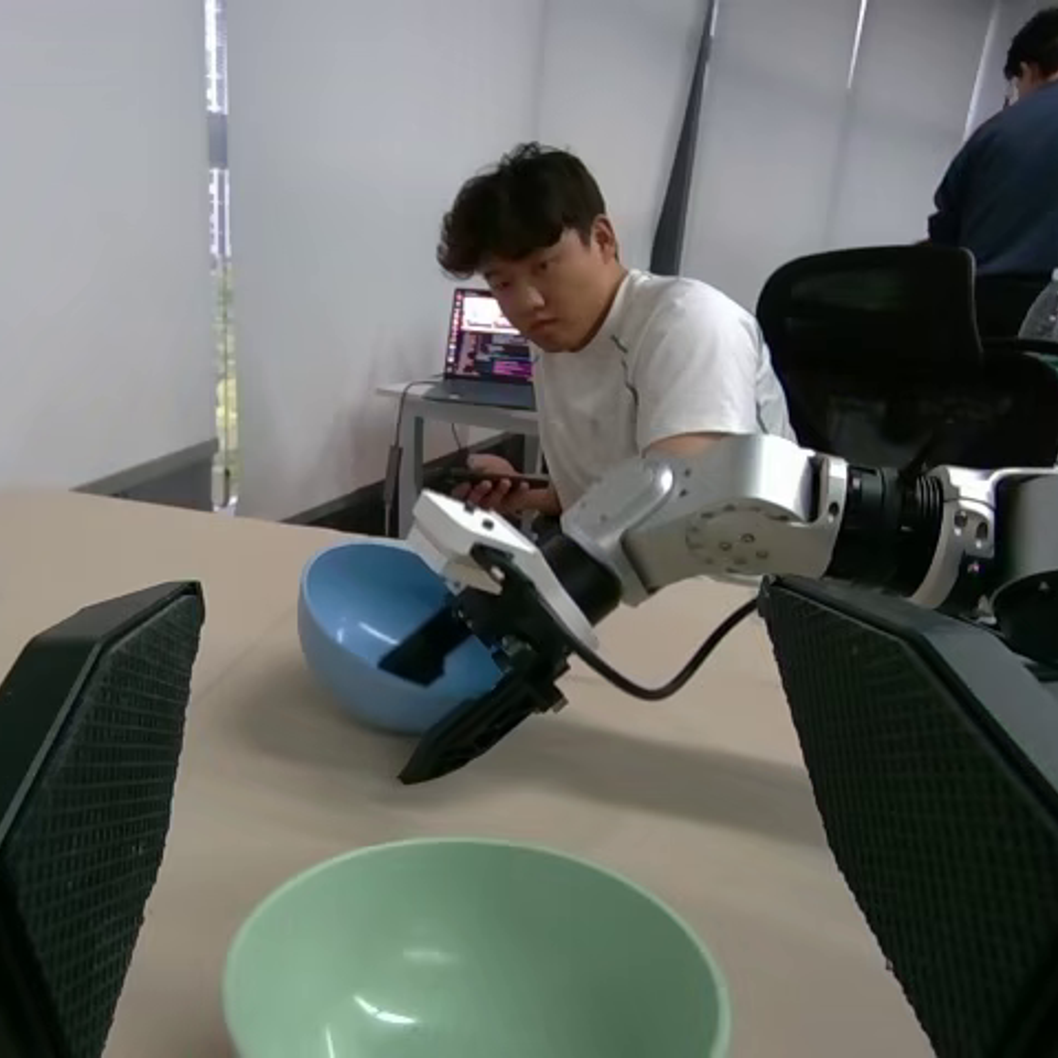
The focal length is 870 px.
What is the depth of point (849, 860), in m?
0.085
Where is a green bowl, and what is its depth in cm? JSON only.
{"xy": [439, 948], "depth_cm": 29.7}
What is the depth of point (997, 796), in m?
0.063
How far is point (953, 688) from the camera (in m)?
0.069
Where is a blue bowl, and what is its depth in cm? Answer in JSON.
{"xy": [366, 594], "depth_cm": 51.8}
